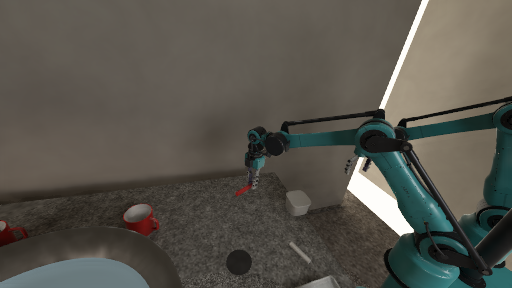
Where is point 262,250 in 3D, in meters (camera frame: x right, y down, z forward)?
(0.027, 0.446, 0.797)

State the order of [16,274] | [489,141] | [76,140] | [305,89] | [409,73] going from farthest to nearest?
[409,73] → [489,141] → [305,89] → [76,140] → [16,274]

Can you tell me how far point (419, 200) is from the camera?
52.7 centimetres

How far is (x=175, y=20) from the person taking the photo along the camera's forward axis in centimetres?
99.9

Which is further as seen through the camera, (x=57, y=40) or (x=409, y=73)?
(x=409, y=73)

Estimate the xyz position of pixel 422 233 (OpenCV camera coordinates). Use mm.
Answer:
(478, 257, 545)

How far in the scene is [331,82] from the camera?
1.487m

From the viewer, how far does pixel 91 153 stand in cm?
115.6

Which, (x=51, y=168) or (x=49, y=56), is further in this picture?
(x=51, y=168)

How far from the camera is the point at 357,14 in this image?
130.7cm

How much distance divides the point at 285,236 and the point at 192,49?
3.619 feet

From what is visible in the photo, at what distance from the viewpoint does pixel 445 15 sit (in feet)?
6.269

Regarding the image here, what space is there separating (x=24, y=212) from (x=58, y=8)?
3.012 feet

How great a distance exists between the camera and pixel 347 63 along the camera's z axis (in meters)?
1.457

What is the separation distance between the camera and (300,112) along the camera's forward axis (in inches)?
59.82

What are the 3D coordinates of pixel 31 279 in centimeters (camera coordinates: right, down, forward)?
(-64.3, 38.8, 54.5)

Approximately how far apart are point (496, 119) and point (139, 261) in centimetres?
122.7

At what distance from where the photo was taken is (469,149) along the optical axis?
1.805 m

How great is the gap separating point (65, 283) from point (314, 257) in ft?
2.726

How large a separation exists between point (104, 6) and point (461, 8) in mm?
2879

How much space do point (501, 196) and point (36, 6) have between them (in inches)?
76.68

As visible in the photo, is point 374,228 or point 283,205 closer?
point 283,205

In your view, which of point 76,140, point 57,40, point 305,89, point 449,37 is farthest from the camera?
point 449,37
